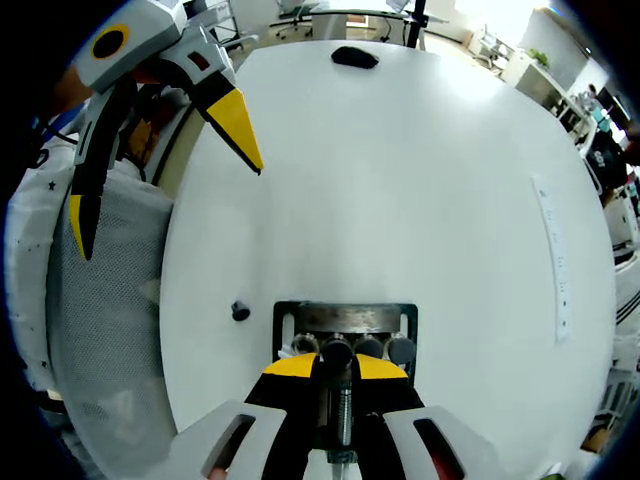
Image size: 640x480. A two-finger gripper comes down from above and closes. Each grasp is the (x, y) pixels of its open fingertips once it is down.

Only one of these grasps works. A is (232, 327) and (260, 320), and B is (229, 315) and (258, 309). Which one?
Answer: B

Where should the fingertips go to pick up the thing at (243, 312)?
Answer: [[241, 290], [244, 331]]

